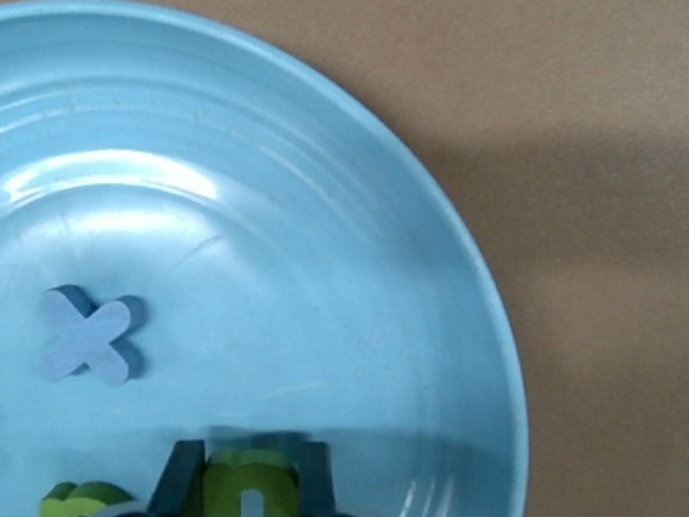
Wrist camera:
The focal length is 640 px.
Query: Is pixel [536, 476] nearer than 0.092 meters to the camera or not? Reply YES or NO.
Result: NO
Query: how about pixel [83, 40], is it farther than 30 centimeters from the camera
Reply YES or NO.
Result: NO
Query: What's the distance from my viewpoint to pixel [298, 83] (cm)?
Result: About 13.1 centimeters
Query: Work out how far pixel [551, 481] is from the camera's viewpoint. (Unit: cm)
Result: About 16.8 centimeters
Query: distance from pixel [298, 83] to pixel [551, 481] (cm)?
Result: About 11.8 centimeters
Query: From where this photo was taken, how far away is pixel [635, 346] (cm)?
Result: About 16.2 centimeters
